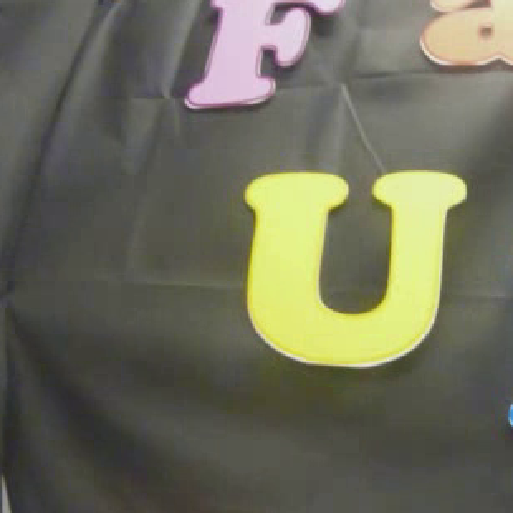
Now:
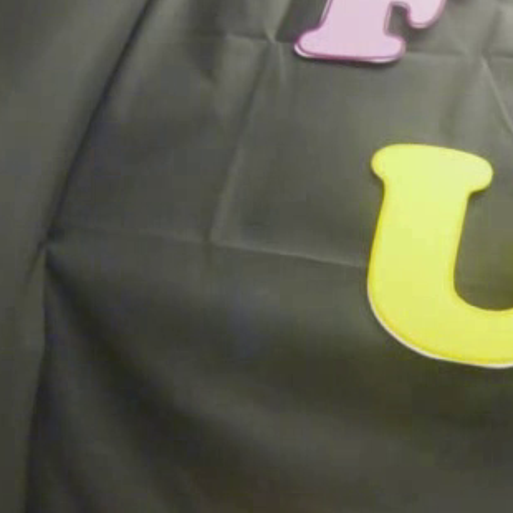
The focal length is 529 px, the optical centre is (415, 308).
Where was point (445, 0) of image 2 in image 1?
[309, 35]
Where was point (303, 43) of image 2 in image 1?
[191, 97]
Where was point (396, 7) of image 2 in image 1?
[265, 50]
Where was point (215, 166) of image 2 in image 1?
[126, 214]
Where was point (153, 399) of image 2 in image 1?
[95, 420]
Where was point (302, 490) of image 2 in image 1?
[218, 492]
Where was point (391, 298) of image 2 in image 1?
[266, 313]
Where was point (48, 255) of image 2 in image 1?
[7, 305]
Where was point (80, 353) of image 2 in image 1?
[38, 385]
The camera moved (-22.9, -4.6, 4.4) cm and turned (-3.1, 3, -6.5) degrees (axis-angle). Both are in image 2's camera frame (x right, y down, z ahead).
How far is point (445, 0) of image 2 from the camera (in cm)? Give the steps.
Same point in image 1: (309, 35)
Lens distortion: too large to triangulate
Estimated depth ≈ 77.7 cm
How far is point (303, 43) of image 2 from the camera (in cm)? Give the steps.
Same point in image 1: (191, 97)
Lens distortion: too large to triangulate
Estimated depth ≈ 79.1 cm
